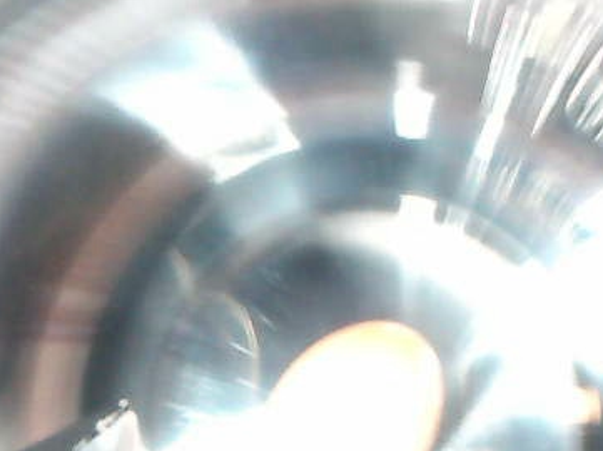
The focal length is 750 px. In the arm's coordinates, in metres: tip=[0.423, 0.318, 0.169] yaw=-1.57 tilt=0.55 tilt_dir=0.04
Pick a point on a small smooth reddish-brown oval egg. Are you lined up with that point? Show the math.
Small smooth reddish-brown oval egg: at (354, 421)
Going straight down, the gripper lands at: (404, 420)
Gap right in the picture ~ -0.017 m
Gap up in the picture ~ -0.001 m
Picture right, in the arm's axes = (cos(yaw), sin(yaw)) = (cos(-1.57), sin(-1.57)) = (0.001, -1.000)
Picture up, in the arm's axes = (-sin(yaw), cos(yaw)) = (1.000, 0.001)
Move = gap right * picture right + gap up * picture up = -0.017 * (0.001, -1.000) + (-0.001) * (1.000, 0.001) = (-0.001, 0.017) m
Target = tip + move = (0.423, 0.318) + (-0.001, 0.017) = (0.422, 0.335) m
Length of the move = sqrt((-0.001)**2 + 0.017**2) = 0.017 m
Lined up (within 0.02 m)? 0.017 < 0.02, so yes
